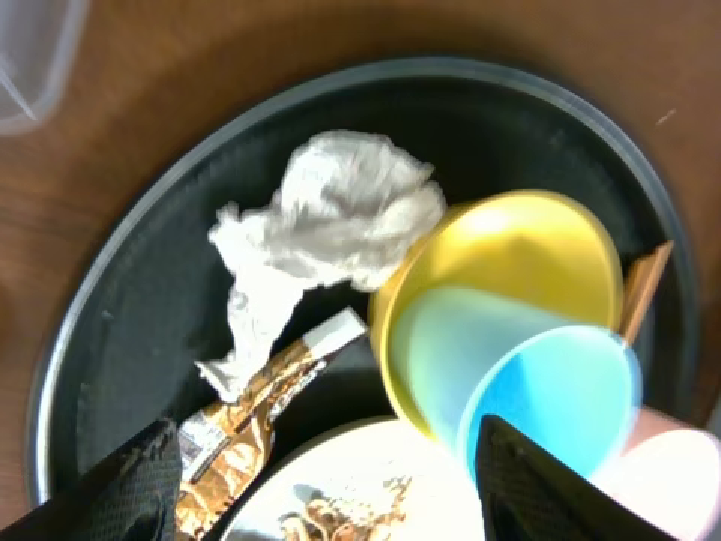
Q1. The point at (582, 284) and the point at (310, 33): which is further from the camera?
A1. point at (582, 284)

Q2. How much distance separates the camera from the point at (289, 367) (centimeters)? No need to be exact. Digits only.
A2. 20

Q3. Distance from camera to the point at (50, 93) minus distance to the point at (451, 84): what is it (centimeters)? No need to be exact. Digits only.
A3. -5

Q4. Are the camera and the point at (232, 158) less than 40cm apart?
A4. Yes

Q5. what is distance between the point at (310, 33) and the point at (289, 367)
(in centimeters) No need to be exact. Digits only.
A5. 14

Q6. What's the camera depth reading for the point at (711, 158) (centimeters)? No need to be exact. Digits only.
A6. 31

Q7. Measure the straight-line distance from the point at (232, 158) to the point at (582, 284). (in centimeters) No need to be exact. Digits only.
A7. 17

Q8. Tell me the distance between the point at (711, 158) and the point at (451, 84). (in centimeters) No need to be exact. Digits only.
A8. 19

